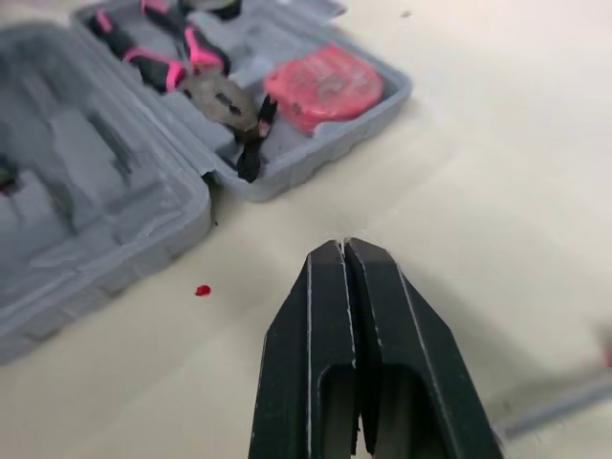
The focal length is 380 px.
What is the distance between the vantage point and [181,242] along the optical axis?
0.14 m

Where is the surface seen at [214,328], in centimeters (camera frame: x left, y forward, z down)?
(3.5, 14.1, 3.7)

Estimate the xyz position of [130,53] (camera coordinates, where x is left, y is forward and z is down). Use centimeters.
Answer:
(10.0, 20.9, -10.1)

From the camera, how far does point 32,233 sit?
139mm

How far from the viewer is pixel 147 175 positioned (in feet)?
0.52

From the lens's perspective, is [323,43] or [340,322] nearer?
[340,322]

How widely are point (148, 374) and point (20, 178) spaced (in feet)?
0.34

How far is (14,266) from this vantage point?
0.14 meters

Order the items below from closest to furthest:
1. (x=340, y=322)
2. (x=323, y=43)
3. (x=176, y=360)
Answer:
1. (x=340, y=322)
2. (x=176, y=360)
3. (x=323, y=43)

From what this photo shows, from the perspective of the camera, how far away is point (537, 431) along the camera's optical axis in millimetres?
112

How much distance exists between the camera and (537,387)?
0.404 feet

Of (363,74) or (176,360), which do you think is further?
(363,74)

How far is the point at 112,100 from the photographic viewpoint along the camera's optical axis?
178 millimetres

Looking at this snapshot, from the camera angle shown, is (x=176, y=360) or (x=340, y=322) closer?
(x=340, y=322)

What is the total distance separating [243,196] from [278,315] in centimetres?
10.3

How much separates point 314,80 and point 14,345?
0.17m

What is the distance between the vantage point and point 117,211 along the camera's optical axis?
0.15 metres

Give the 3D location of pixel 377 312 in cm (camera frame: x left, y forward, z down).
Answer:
(-1.2, 6.4, 1.4)

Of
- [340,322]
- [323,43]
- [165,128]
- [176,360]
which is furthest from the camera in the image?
[323,43]

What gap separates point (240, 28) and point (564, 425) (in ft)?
0.85

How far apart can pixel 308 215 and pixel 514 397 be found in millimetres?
105

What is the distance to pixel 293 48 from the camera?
0.714ft

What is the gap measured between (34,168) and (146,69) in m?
0.08
